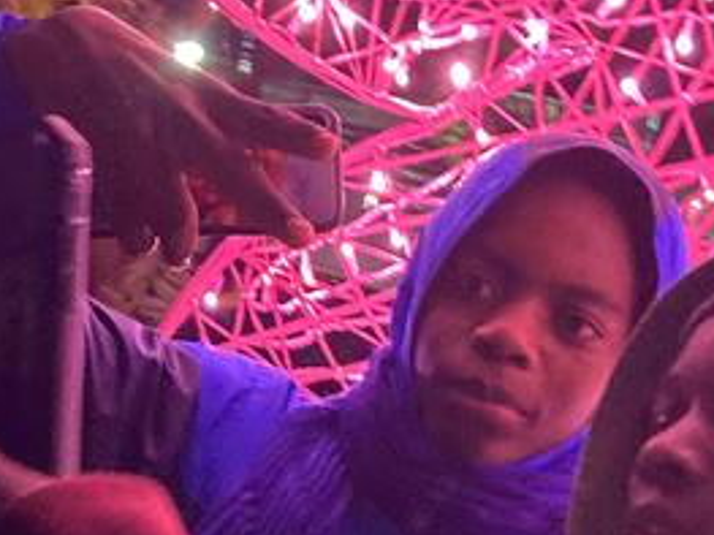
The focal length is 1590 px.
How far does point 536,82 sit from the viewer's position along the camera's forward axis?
3.50ft

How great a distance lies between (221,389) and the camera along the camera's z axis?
89cm

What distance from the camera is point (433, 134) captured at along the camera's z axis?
112 centimetres

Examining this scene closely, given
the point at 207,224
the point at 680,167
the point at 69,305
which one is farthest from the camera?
the point at 680,167

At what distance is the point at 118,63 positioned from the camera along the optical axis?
778 millimetres

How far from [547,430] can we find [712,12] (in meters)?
0.42

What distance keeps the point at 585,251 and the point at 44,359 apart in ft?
0.96

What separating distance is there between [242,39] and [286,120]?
0.46 m

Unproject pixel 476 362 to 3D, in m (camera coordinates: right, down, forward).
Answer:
(0.06, 0.05, 0.81)

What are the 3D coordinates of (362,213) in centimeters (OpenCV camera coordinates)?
(0, -4, 113)

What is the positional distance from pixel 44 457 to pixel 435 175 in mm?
550

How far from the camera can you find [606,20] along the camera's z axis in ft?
3.51

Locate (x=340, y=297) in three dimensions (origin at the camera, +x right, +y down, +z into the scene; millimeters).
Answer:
(-12, 21, 1138)

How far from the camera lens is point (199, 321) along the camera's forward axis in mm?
1128

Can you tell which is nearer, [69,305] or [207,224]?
[69,305]

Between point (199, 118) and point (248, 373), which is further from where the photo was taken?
point (248, 373)

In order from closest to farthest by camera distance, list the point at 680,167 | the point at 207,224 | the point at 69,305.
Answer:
the point at 69,305
the point at 207,224
the point at 680,167

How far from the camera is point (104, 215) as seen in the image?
0.77m

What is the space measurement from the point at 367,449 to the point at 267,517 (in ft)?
0.21

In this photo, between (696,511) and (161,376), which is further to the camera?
(161,376)

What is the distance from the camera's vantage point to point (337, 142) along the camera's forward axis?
778 mm

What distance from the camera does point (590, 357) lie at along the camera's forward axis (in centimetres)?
81

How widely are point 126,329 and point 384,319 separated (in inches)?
10.9
